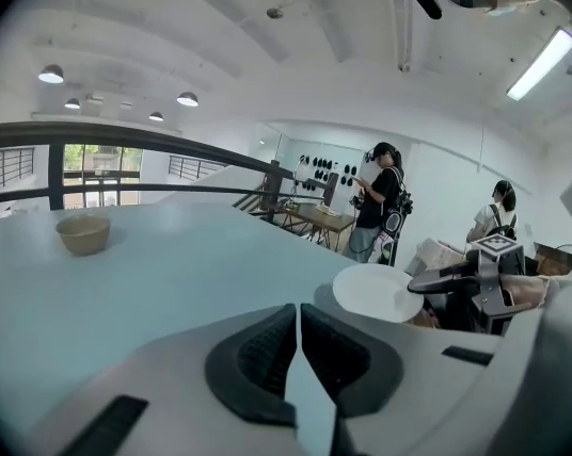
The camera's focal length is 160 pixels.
> Estimate the camera's range to point (221,118). Give it in feet. No need to be exact.
12 ft
> Is point (321,104) farther from the camera than point (276,267), or is it the other way around?
point (321,104)
> Between point (438,204) and point (252,106), which is at greater depth?
point (252,106)
> Which is the far one, point (237,93) or point (322,104)?
point (237,93)
> Now find how far point (438,204) is from point (321,104). Give it in feet. No need to be exact.
9 ft
